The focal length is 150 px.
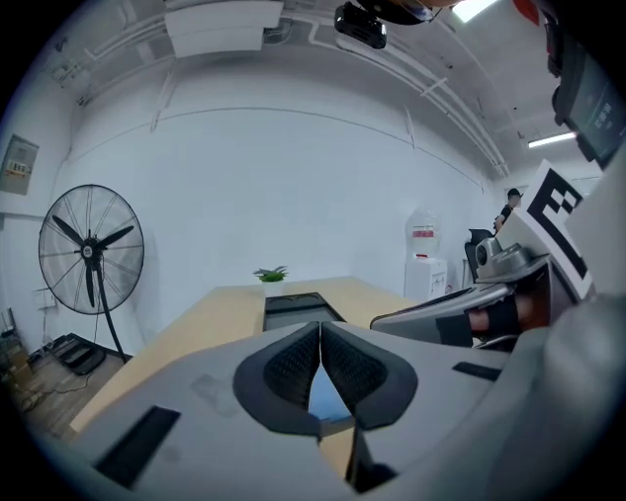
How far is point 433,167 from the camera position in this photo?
139.3 cm

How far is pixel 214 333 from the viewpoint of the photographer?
15.10 inches

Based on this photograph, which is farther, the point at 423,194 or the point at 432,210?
the point at 423,194

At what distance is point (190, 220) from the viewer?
82.3 cm

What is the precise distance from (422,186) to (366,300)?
150.5 centimetres

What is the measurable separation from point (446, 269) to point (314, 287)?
1209mm

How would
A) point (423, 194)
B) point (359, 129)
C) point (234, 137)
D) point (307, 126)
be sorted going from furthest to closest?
point (423, 194) → point (359, 129) → point (307, 126) → point (234, 137)

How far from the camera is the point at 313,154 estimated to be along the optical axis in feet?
3.332

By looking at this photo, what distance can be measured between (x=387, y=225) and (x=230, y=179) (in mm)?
1266

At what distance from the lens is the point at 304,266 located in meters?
1.038

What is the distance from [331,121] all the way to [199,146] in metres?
1.072

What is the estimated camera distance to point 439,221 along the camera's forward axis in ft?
3.480

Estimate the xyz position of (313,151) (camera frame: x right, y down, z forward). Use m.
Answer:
(-0.003, -0.751, 1.012)

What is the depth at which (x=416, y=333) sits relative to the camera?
76mm

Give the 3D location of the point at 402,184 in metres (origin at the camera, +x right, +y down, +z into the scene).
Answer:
(0.872, -0.647, 1.250)

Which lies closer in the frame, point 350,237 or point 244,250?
point 244,250

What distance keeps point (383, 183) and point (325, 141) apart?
60.6cm

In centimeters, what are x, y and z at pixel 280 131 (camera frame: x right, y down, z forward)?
(-25.1, -89.4, 94.2)

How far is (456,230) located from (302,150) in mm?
2156

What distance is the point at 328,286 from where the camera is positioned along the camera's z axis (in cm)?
89.0

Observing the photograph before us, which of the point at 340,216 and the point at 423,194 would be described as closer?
the point at 340,216

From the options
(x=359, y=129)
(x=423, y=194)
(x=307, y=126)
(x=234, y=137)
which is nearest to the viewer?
(x=234, y=137)

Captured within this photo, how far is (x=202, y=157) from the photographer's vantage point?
2.660ft
